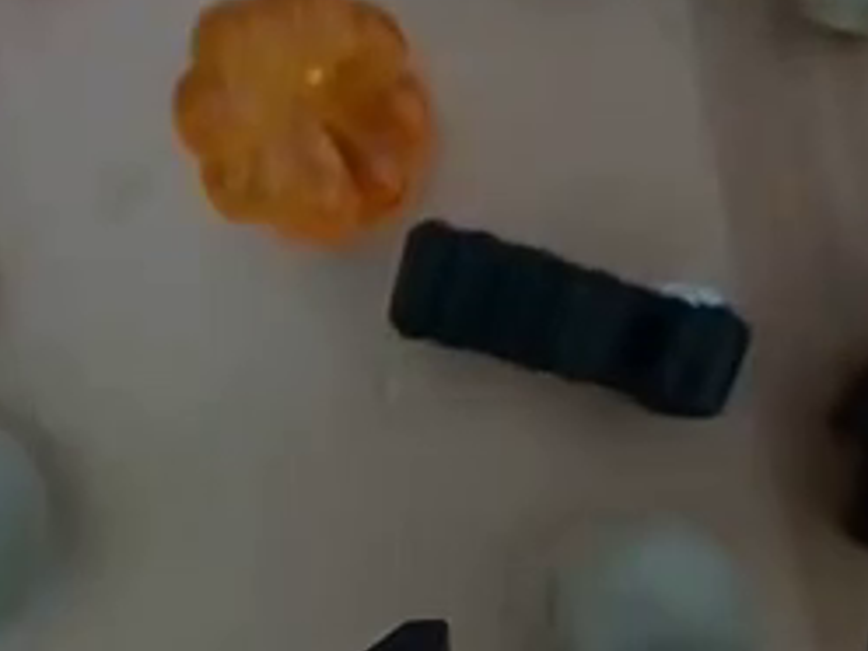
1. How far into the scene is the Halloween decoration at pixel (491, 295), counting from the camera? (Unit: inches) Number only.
4.2
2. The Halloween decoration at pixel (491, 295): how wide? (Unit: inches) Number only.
0.4
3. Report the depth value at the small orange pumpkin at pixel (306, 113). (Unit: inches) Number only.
4.0
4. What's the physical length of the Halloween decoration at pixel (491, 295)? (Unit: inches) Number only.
1.3
